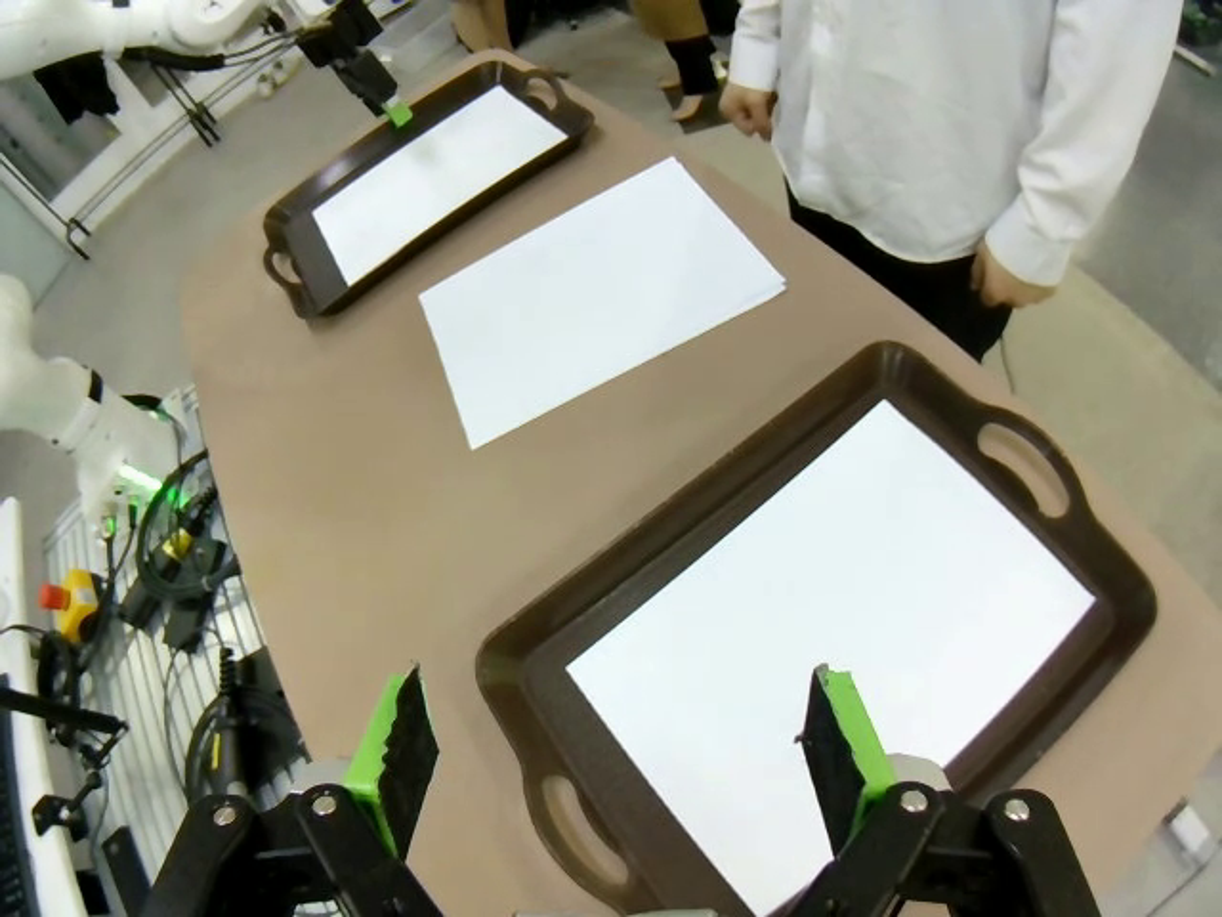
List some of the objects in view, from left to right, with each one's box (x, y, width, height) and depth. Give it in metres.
brown tray: [263, 61, 331, 258]; 0.768 m
white paper sheet: [313, 86, 252, 199]; 0.763 m
white paper sheet: [422, 159, 363, 290]; 0.606 m
brown tray: [477, 342, 680, 573]; 0.458 m
white paper sheet: [569, 403, 523, 512]; 0.429 m

